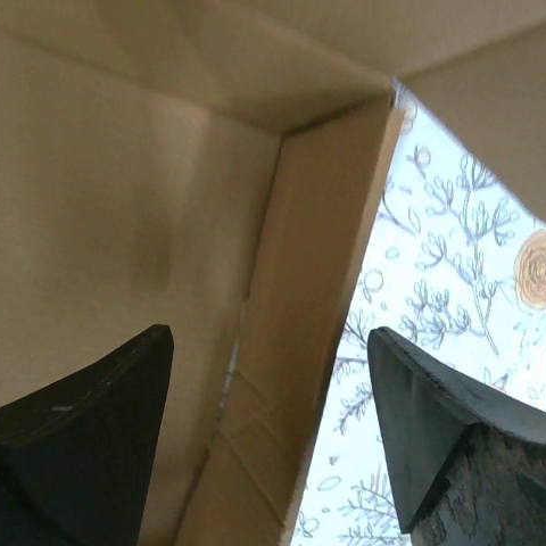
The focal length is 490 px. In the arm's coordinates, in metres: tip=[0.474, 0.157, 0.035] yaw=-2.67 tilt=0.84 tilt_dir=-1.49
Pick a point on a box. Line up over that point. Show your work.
Box: pixel (84, 170)
Going straight down, the gripper lands at: (246, 325)
Offset right in the picture: about -0.050 m
Offset up in the picture: about 0.052 m
Picture right, in the arm's axes = (cos(yaw), sin(yaw)) = (cos(-2.67), sin(-2.67)) = (-0.891, -0.454)
Picture up, in the arm's axes = (-sin(yaw), cos(yaw)) = (0.454, -0.891)
Move = offset right * picture right + offset up * picture up = -0.050 * (-0.891, -0.454) + 0.052 * (0.454, -0.891) = (0.068, -0.024) m
New position = tip + move = (0.474, 0.157) + (0.068, -0.024) = (0.542, 0.133) m
Distance to move = sqrt(0.068^2 + (-0.024)^2) = 0.072 m
Lined up before the move (within 0.02 m)? 0.072 >= 0.02, so no
